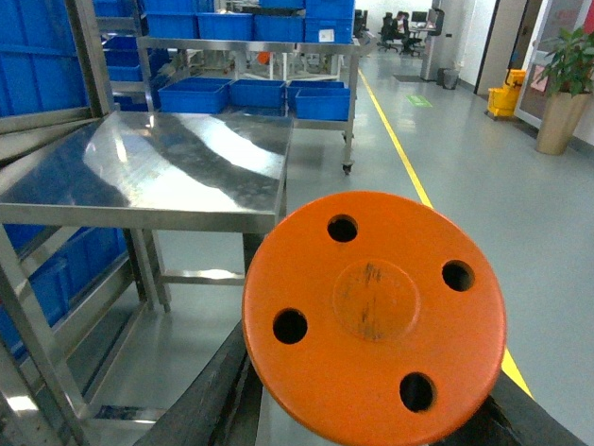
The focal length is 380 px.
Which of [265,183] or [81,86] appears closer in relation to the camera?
[265,183]

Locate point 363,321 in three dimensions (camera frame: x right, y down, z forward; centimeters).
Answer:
(1.1, 1.7, 6.4)

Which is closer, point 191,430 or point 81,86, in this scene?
point 191,430

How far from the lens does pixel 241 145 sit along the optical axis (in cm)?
92.8

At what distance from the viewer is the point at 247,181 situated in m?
0.734

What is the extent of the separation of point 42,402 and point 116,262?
51.2 centimetres

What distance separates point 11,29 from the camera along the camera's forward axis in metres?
0.867

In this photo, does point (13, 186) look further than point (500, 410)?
Yes

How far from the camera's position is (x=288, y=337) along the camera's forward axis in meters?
0.069

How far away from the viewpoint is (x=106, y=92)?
1091 millimetres

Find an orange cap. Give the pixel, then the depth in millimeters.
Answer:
[375, 314], 64 millimeters

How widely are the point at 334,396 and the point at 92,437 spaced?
120.2 centimetres

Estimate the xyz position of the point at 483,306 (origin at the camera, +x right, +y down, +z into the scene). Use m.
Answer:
(0.032, 0.014, 0.064)

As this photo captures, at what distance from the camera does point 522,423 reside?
0.060 m

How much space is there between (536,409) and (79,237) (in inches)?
51.67

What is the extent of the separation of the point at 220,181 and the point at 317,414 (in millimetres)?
694

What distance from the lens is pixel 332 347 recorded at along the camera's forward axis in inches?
2.52

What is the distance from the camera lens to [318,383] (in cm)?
6.3
